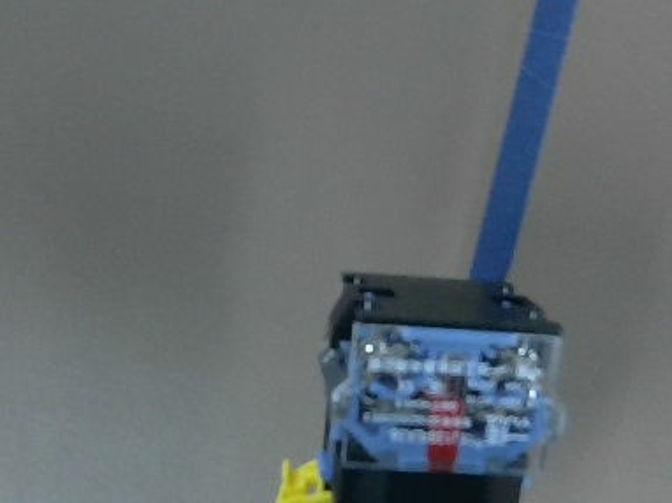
Tell me the distance between the camera and the spot at x=342, y=491. In inches, please.
The distance from the camera to the spot at x=342, y=491 is 5.2 inches.

what is distance of the spot at x=428, y=146 to the camera
In inches, please.
Seen from the camera, the spot at x=428, y=146 lies at a depth of 7.5 inches.

What is the distance between the camera and the spot at x=2, y=481? In inches, please.
The spot at x=2, y=481 lies at roughly 8.3 inches from the camera.

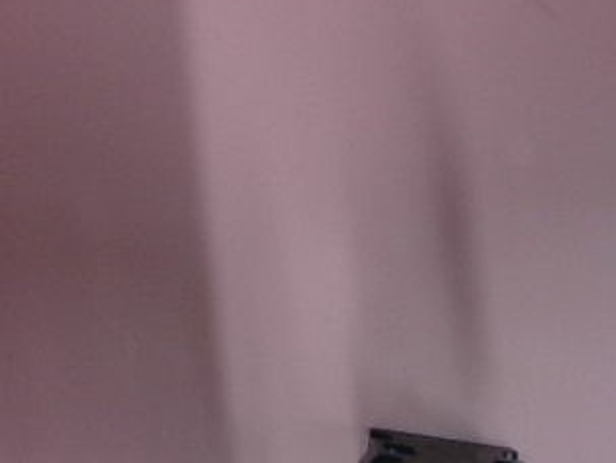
Tell me the distance between the camera and the spot at x=330, y=334. In inches, please.
The distance from the camera to the spot at x=330, y=334 is 7.6 inches.

what is distance of the spot at x=281, y=299 to the camera
In inches, please.
Seen from the camera, the spot at x=281, y=299 lies at a depth of 7.6 inches.

What is the distance between the camera and the spot at x=458, y=399? In inches, please.
The spot at x=458, y=399 lies at roughly 7.7 inches from the camera.

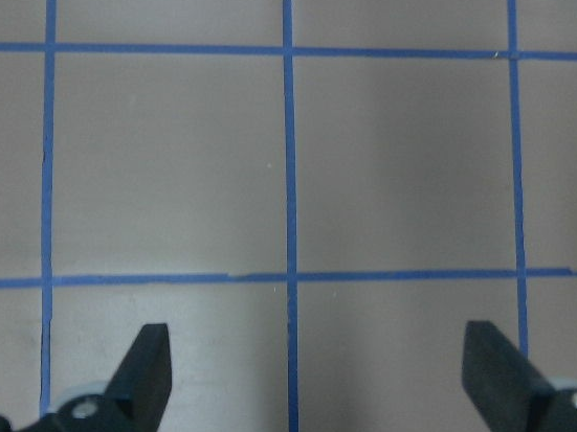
Tell me the distance between the camera and the spot at x=161, y=63. In inches, please.
The distance from the camera to the spot at x=161, y=63 is 19.4 inches.

what is distance of the spot at x=573, y=13 to the camera
In inches, please.
Seen from the camera, the spot at x=573, y=13 lies at a depth of 21.1 inches.

What is the distance between the camera and the spot at x=335, y=179? In inches, please.
The spot at x=335, y=179 lies at roughly 19.7 inches from the camera.

